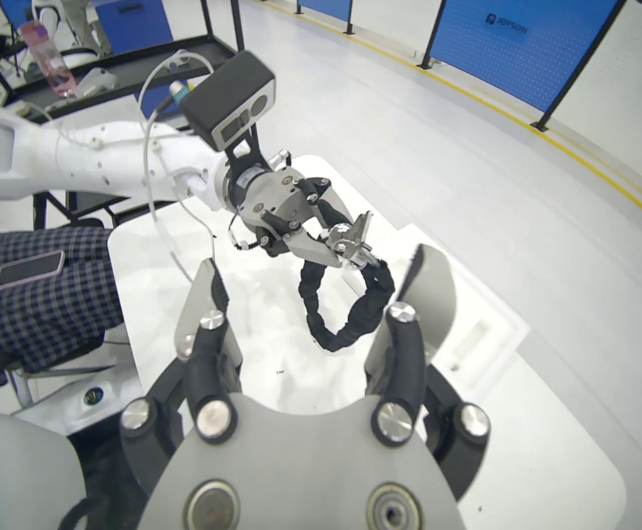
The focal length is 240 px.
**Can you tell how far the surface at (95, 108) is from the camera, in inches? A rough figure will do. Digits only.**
82

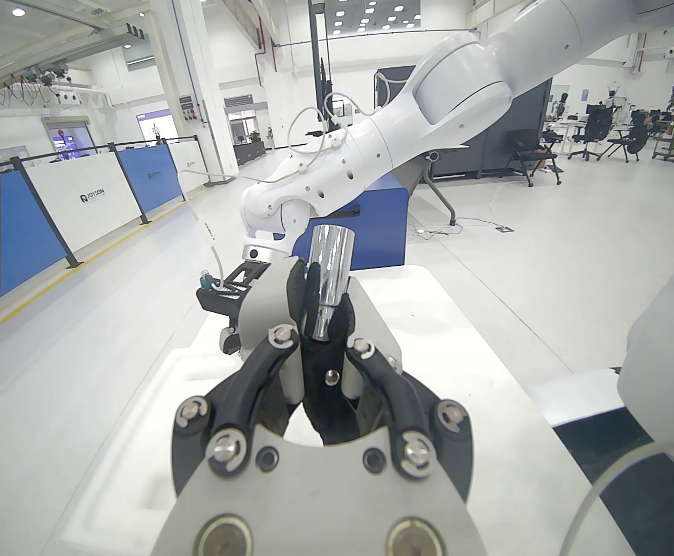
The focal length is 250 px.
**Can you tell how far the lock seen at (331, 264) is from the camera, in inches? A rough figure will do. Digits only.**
5

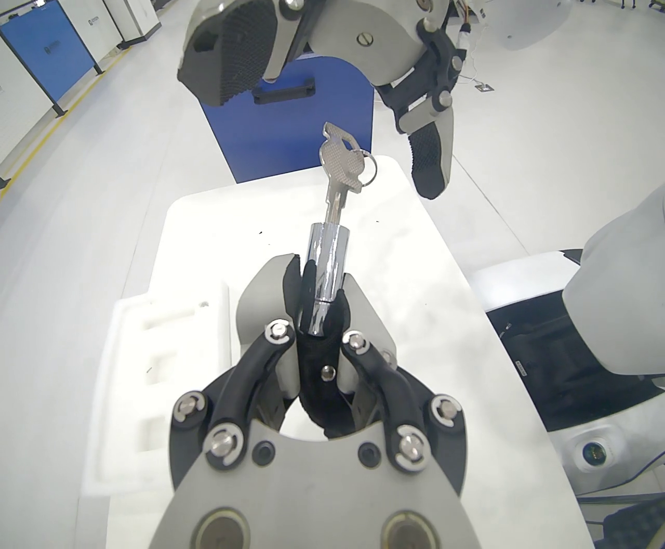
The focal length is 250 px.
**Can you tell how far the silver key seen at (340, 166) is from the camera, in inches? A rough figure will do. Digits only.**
5

